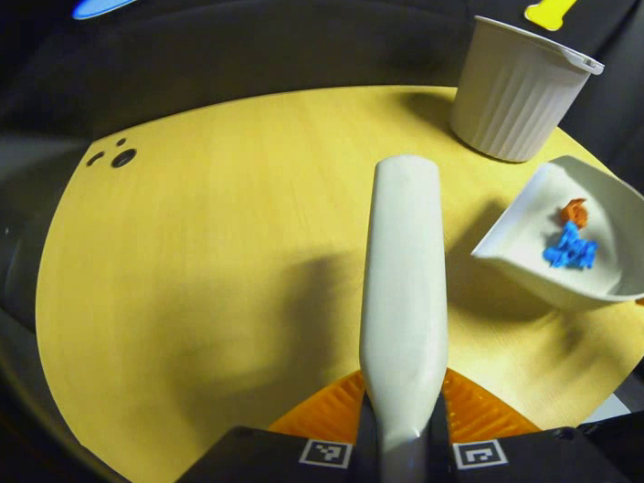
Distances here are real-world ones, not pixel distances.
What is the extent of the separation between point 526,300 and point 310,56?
466mm

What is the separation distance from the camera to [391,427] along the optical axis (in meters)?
0.086

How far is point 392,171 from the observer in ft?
0.473

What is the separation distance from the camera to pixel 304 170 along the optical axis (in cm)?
29.6

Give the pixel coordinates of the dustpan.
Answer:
(619, 255)

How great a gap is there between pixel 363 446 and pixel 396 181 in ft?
0.434

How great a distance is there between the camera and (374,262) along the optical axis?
0.122 m

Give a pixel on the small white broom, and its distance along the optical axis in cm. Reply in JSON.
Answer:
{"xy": [405, 287], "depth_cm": 11.1}

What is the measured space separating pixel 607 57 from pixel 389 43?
1.503 ft

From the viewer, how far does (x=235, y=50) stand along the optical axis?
0.327 meters

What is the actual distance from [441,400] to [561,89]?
0.349 meters

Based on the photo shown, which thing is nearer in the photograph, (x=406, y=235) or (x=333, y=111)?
(x=406, y=235)

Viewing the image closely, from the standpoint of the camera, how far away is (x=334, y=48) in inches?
14.35

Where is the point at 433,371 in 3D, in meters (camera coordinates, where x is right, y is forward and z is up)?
(0.039, 0.094, -0.056)

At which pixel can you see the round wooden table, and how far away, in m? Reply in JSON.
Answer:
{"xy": [208, 250], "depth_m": 0.245}

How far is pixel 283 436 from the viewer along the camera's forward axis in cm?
7.5

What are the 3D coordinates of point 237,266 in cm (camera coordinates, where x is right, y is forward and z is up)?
(-7.0, 23.5, -2.3)

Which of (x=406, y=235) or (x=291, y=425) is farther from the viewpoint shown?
(x=406, y=235)

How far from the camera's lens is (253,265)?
0.235 m

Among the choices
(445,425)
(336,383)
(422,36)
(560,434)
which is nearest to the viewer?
(560,434)
